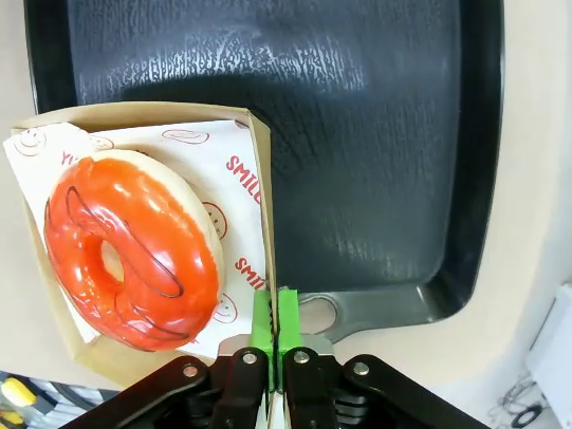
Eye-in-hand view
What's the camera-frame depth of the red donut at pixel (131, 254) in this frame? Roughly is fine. About 0.13 m.
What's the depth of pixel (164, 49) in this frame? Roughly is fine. About 0.21 m.
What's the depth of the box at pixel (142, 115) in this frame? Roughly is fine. About 0.14 m.
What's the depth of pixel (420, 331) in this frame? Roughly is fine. About 0.31 m.
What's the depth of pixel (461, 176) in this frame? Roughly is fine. About 0.24 m.
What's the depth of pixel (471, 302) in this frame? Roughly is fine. About 0.30 m.
